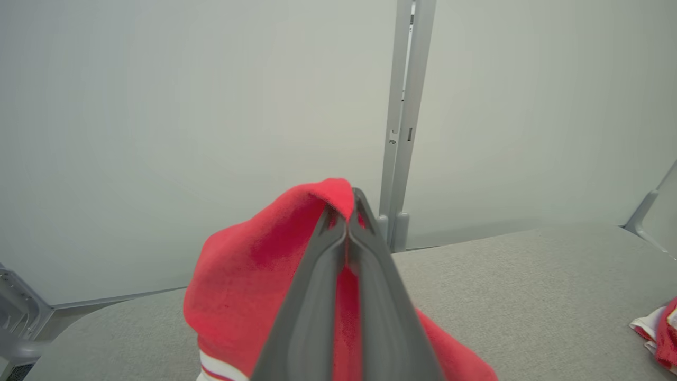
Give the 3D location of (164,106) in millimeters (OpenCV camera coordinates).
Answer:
(-335, -149, 495)

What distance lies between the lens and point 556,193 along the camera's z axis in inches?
32.88

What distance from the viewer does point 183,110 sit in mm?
506

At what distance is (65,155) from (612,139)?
1.425 m

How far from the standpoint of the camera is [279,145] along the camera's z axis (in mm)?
581

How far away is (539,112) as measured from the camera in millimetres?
655

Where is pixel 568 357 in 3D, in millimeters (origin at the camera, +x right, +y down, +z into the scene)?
(293, 223, 308)

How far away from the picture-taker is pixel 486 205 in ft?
2.650

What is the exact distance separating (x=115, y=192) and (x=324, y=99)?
0.513 m

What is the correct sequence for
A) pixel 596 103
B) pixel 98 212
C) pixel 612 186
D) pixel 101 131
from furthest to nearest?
pixel 612 186 > pixel 596 103 > pixel 98 212 > pixel 101 131

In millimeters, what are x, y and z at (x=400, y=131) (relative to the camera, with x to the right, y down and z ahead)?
(151, -123, 621)

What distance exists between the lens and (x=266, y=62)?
489 mm

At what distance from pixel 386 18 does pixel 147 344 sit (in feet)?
2.121

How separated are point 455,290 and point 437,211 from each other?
0.413 meters

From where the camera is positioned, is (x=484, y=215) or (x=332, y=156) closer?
(x=332, y=156)

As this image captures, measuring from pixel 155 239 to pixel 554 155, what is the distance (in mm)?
1135

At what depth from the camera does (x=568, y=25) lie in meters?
0.539

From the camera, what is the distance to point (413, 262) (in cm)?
46.3

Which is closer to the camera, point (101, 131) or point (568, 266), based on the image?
point (568, 266)

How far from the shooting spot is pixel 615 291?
39.4cm

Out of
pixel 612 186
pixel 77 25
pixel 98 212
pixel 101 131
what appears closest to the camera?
pixel 77 25

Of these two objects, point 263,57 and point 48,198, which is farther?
point 48,198

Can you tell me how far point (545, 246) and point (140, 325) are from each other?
0.700 metres
